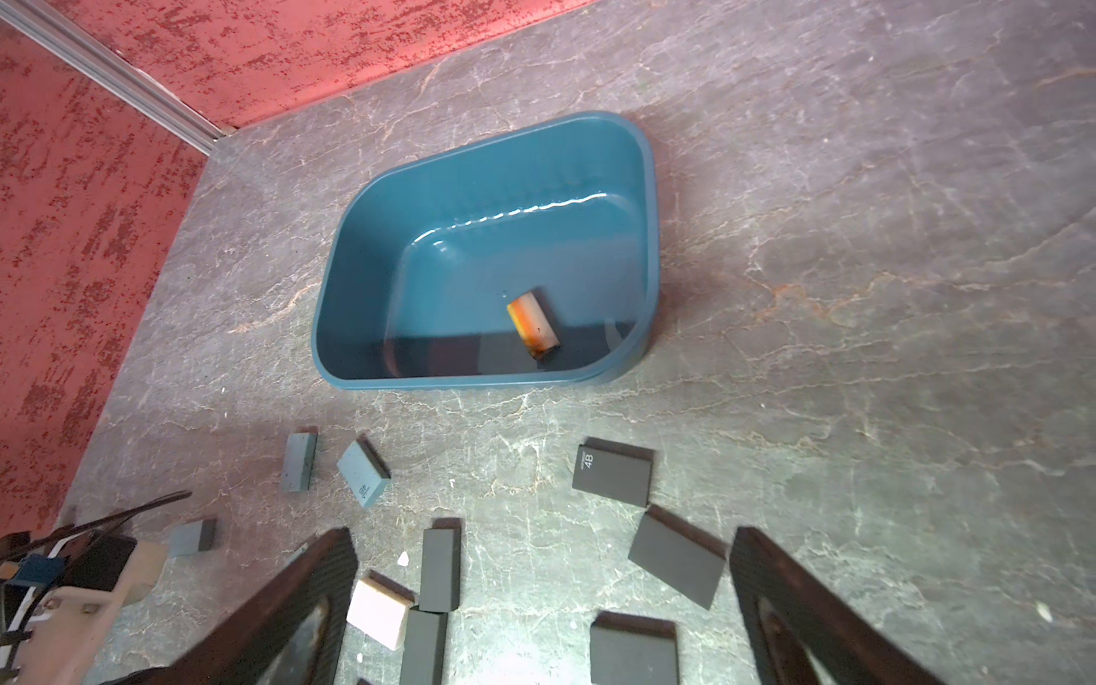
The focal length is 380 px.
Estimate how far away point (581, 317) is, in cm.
27.2
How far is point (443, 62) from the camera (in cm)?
43.7
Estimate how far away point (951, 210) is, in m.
0.211
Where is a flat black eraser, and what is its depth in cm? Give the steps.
Location: (614, 474)
Edges: (575, 463), (651, 479)
Size in the image = sqrt((651 - 575)^2 + (479 - 463)^2) = 78 px
Physical size ≈ 4.5 cm
Depth = focal length * physical size / size in the image = 380 * 4.5 / 78 = 21.9 cm
